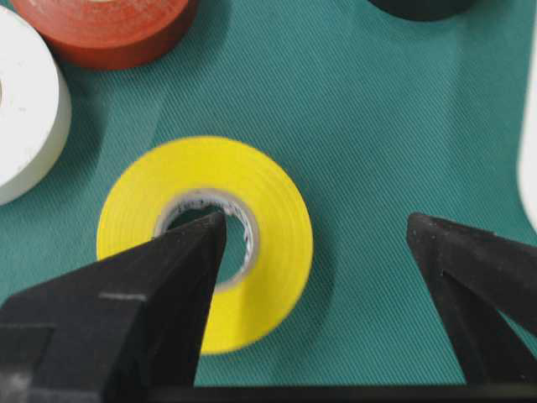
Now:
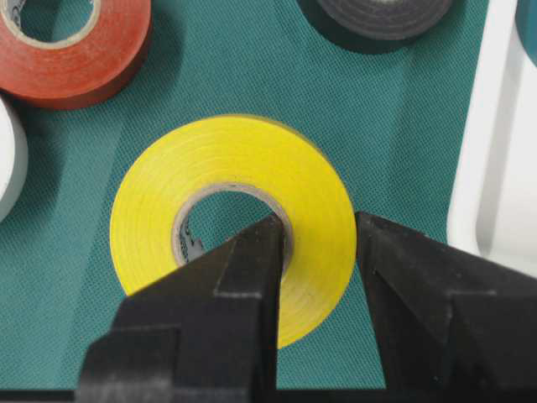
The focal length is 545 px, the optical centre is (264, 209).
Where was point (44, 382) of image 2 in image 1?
hidden
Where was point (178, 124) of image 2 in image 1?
[224, 87]
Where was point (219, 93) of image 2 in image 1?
[266, 57]
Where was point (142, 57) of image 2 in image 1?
[189, 17]
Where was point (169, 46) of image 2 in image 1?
[216, 11]
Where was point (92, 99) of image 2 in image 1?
[138, 56]
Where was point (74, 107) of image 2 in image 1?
[119, 67]
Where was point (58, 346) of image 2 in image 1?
hidden
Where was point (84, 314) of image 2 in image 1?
hidden
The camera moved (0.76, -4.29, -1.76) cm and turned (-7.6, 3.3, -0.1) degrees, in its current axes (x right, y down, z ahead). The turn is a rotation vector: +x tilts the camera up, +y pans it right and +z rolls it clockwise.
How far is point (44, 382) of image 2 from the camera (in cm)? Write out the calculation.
In image 1: hidden, so can't triangulate
Depth by eye ≈ 21.3 cm
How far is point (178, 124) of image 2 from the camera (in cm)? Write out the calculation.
In image 1: (224, 87)
Lens distortion: small
Without the rotation = (224, 87) rotated by (7.6, -3.3, 0.1) degrees = (190, 7)
Shift in y = 7 − 124 = -117 px
Pixels from centre = 7 − 209 = -202 px
Depth = (focal length × move down − pixels from centre × move ahead) ÷ shift = (545 × (-4.29) − (-202) × (-1.76)) ÷ (-117) = (-2338.05 − 355.52) ÷ (-117) = -2693.57 ÷ (-117) = 23.0 cm
